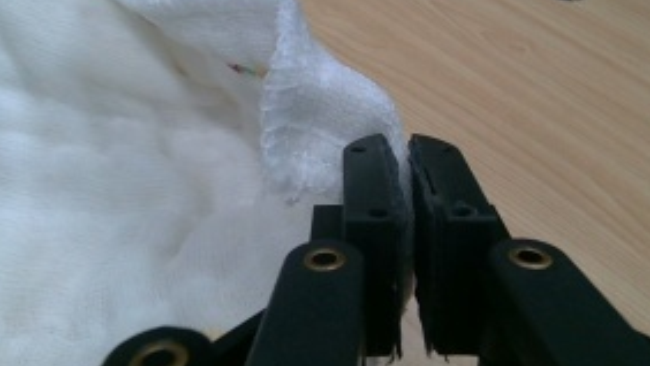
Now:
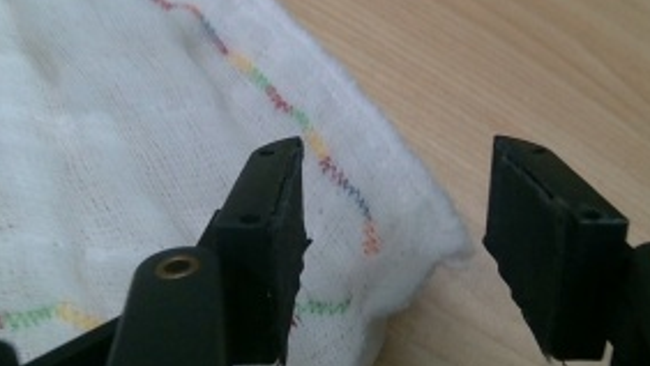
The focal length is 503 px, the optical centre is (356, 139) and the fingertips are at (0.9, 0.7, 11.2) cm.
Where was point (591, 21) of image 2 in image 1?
[599, 161]
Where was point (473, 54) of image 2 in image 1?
[508, 183]
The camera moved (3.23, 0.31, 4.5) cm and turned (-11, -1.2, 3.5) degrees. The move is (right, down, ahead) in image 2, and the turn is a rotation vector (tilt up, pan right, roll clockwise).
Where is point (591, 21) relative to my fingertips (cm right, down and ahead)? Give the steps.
Match in image 1: (599, 161)
Lens distortion: small
Corrected for the turn = (599, 161) rotated by (11, 1.2, -3.5) degrees = (613, 48)
Disparity in y = 48 - 21 = 27 px
Pixels from centre = 48 - 139 = -91 px
Depth = (focal length * move down - pixels from centre * move ahead) / disparity = (503 * 0.31 - (-91) * 4.5) / 27 = (155.93 - (-409.5)) / 27 = 565.43 / 27 = 20.9 cm
Right of the camera = (x - centre x) * depth / focal length = (591 - 356) * 20.9 / 503 = 9.8 cm
Down from the camera = (y - centre y) * depth / focal length = (21 - 139) * 20.9 / 503 = -4.9 cm
From the fingertips = (right, down, depth) - fingertips = (9.8, -4.9, 20.9) - (0.9, 0.7, 11.2) = (8.9, -5.6, 9.7) cm
Between the fingers? no
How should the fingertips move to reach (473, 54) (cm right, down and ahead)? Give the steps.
Match in image 1: (508, 183)
Lens distortion: small
Corrected for the turn = (508, 183) rotated by (11, 1.2, -3.5) degrees = (520, 76)
Disparity in x = 520 - 473 = 47 px
Pixels from centre = 520 - 356 = 164 px
Depth = (focal length * move right - pixels from centre * move ahead) / disparity = (503 * 3.23 - 164 * 4.5) / 47 = (1624.69 - 738) / 47 = 886.69 / 47 = 18.9 cm
Right of the camera = (x - centre x) * depth / focal length = (473 - 356) * 18.9 / 503 = 4.4 cm
Down from the camera = (y - centre y) * depth / focal length = (54 - 139) * 18.9 / 503 = -3.2 cm
From the fingertips = (right, down, depth) - fingertips = (4.4, -3.2, 18.9) - (0.9, 0.7, 11.2) = (3.5, -3.9, 7.7) cm
Between the fingers? no
